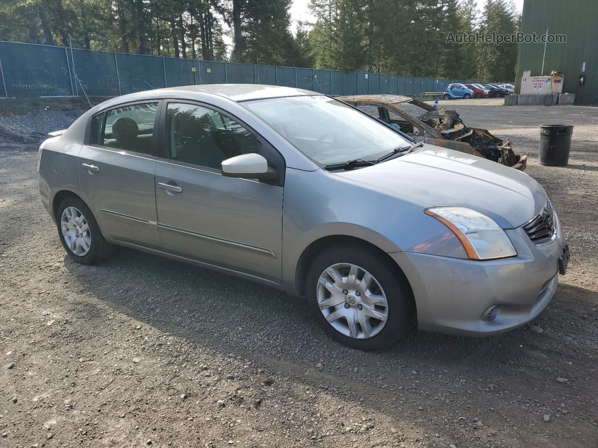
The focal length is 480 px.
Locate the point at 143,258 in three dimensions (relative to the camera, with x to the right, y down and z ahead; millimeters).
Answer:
(-1609, 359, 4910)

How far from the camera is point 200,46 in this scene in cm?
4481

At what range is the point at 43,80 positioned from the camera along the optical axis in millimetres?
19531

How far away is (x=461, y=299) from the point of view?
271 centimetres

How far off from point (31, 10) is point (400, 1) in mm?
41417

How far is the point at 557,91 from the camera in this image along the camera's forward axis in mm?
31016

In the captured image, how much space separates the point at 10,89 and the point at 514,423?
21066mm

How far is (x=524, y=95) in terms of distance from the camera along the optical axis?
31391mm

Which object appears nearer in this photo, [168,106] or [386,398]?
[386,398]

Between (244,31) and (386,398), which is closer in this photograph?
(386,398)

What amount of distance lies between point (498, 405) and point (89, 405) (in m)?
2.28

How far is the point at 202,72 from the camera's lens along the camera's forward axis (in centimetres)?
2755

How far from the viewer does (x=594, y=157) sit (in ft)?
35.3

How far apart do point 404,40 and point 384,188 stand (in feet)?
205

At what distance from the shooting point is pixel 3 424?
259 centimetres

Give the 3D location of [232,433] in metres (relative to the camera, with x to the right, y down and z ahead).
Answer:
(-0.34, 1.08, 2.46)

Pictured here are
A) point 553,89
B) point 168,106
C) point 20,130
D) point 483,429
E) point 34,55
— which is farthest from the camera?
point 553,89

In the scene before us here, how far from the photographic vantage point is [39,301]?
4.01m

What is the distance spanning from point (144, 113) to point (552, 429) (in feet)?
12.0

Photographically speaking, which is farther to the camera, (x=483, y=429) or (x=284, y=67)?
(x=284, y=67)

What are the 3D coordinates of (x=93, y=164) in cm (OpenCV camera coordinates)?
(-185, -53, 427)

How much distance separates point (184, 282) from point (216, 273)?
1.01 feet

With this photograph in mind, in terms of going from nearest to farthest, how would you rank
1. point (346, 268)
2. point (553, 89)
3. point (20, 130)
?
point (346, 268), point (20, 130), point (553, 89)
